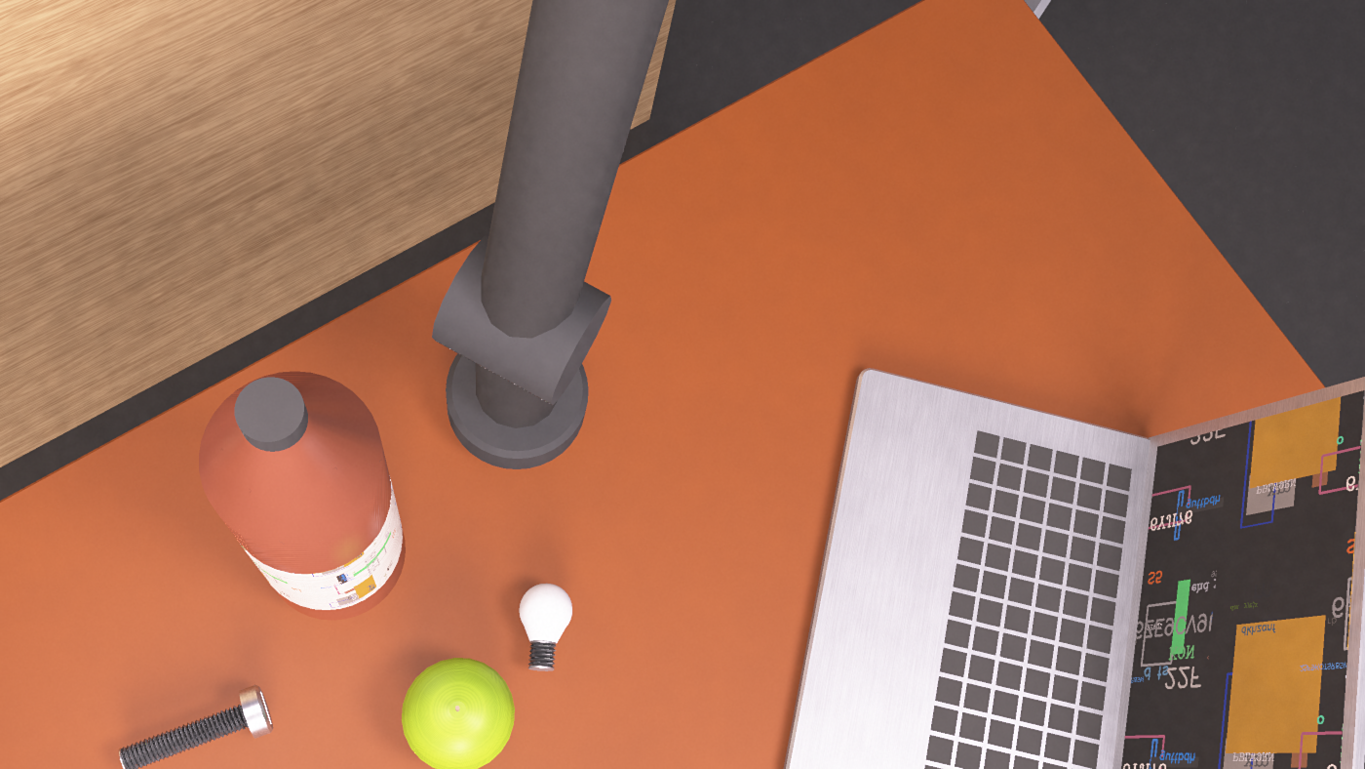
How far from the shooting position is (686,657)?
0.952 m

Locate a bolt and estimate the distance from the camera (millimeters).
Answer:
(202, 731), 881 millimeters

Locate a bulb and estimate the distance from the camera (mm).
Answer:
(544, 622), 917 mm

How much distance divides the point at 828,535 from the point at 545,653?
0.672 ft

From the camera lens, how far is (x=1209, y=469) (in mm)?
961

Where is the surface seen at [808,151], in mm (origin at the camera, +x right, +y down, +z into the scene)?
(92, -170, 1077)

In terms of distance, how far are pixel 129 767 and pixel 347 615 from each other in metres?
0.152

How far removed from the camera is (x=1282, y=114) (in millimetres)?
2138

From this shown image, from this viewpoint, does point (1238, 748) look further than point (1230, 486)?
No

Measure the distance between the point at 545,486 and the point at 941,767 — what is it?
0.312 metres

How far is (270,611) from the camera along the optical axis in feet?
3.042

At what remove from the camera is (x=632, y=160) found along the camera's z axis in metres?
1.057

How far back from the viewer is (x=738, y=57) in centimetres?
205.2

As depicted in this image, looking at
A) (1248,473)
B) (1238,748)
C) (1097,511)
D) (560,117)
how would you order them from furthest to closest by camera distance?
(1097,511) → (1248,473) → (1238,748) → (560,117)

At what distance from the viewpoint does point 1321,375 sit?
201.5cm

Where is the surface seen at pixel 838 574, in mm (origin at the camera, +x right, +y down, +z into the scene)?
(102, 125, 969)

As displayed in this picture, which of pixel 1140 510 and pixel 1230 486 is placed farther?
pixel 1140 510

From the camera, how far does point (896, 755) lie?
0.938m

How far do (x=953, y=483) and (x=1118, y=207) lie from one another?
26.2 centimetres
